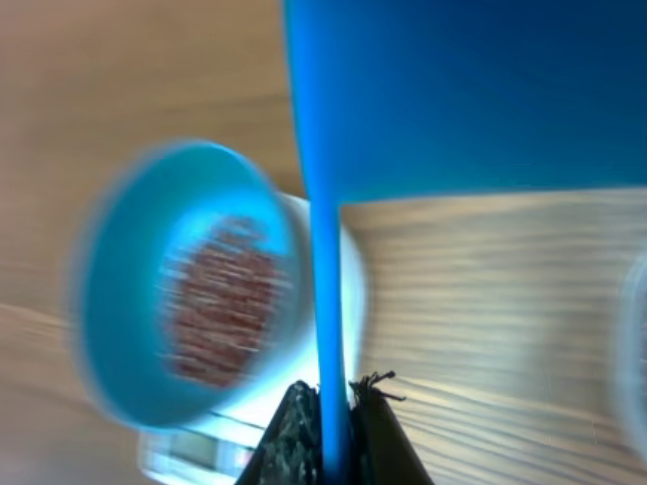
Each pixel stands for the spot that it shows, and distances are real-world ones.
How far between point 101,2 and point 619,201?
1.996 feet

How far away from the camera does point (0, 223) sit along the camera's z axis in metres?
0.599

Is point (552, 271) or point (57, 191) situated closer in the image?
point (552, 271)

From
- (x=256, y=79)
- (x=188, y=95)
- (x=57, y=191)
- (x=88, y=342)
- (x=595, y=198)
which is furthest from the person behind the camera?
(x=57, y=191)

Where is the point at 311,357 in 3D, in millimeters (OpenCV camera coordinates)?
(-7, 71, 302)

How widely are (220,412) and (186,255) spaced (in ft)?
0.414

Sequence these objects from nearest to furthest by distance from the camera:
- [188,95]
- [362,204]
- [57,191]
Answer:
[362,204] < [188,95] < [57,191]

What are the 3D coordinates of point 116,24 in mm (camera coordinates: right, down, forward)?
(-239, -253, 566)

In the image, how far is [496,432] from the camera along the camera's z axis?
280mm

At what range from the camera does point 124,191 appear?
1.055ft

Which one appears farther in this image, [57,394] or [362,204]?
[57,394]

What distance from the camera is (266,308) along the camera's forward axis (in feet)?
1.045

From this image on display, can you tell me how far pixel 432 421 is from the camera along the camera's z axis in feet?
0.982

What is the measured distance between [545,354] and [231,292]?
204 millimetres

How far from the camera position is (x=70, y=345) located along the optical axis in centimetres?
48.7

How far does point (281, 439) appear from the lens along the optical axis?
0.234ft

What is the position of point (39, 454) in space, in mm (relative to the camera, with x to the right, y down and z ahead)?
(-271, 203, 478)

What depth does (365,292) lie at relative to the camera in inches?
12.96

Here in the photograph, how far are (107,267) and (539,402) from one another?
0.287m

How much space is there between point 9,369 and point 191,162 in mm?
380

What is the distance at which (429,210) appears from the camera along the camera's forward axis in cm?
32.8

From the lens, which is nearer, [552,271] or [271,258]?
[552,271]

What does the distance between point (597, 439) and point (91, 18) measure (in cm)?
66.9
